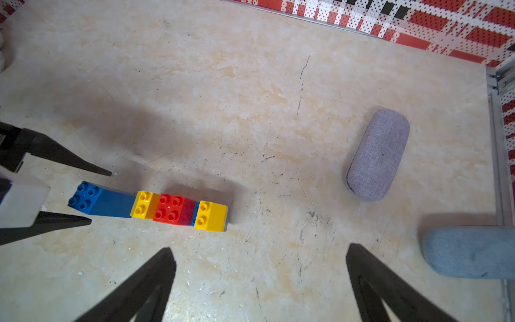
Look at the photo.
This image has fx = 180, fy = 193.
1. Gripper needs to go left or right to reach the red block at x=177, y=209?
left
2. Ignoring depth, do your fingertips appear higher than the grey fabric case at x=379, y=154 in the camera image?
no
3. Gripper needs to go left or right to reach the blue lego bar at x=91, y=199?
left
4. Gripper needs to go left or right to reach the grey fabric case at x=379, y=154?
right
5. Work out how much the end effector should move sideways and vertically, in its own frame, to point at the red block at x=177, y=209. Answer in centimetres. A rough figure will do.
left by 10, down by 6
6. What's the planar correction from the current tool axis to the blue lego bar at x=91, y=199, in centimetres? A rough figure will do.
left by 21, down by 6
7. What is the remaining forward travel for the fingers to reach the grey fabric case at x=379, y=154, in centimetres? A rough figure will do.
20
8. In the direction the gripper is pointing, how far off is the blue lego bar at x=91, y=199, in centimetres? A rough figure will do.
11
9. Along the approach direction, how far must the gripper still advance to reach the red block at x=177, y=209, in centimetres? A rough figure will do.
11
